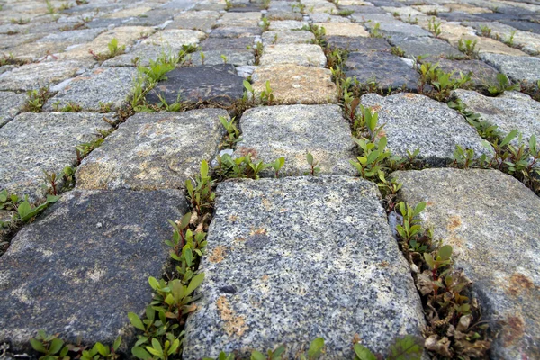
For the spot at (484, 253) and the rectangular paving block at (153, 150), whose distance to the camera is larger?
the rectangular paving block at (153, 150)

In the actual world, the spot at (484, 253) is how far from the rectangular paving block at (153, 150)?
0.349 m

Range to the spot at (52, 257)?
0.392 m

